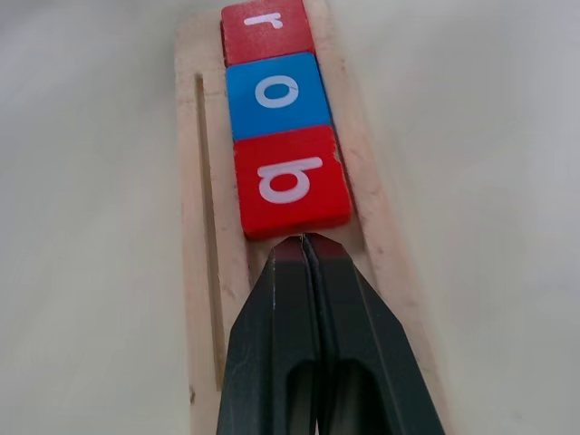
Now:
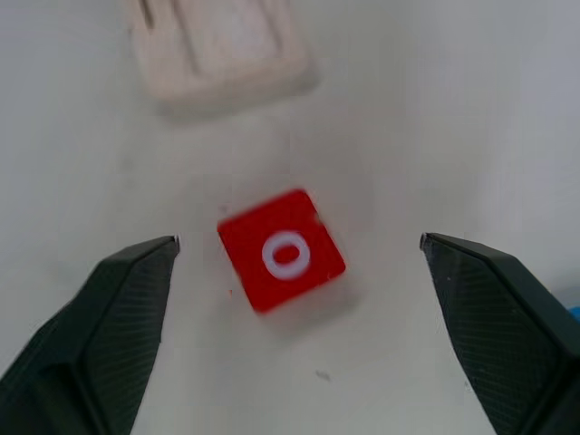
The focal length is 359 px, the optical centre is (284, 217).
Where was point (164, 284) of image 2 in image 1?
on the gripper
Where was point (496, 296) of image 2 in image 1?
on the gripper
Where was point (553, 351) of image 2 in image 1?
on the gripper
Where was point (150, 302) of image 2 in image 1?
on the gripper
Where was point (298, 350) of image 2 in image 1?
out of view
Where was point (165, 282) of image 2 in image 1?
on the gripper
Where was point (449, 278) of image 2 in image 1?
on the gripper
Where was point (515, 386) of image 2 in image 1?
on the gripper
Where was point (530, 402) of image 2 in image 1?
on the gripper
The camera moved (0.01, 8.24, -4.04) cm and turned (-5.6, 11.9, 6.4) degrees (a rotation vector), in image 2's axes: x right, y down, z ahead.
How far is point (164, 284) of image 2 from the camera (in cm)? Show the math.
In image 1: it moves with the camera, so can't triangulate
Depth by eye ≈ 9.5 cm
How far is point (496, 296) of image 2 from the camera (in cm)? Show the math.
In image 1: it moves with the camera, so can't triangulate
Depth by eye ≈ 6.9 cm
